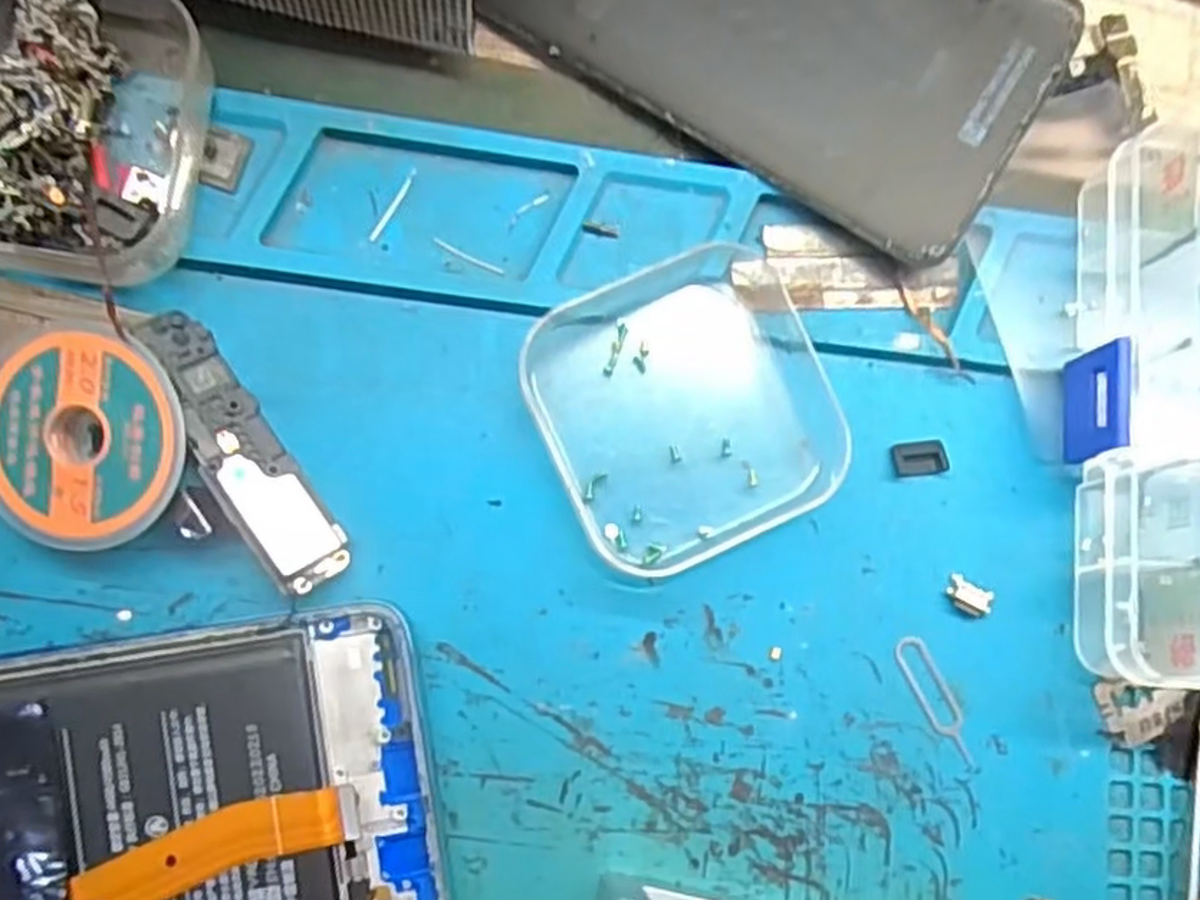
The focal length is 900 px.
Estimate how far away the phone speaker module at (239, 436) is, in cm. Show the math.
Edge pixels: (138, 315), (323, 585)
Real span ≈ 7.1 cm
Span in pixels = √((323 − 138)² + (585 − 315)²) = 327 px
Distance = focal length × real span ÷ span in pixels = 900 × 7.1 ÷ 327 = 19.5 cm
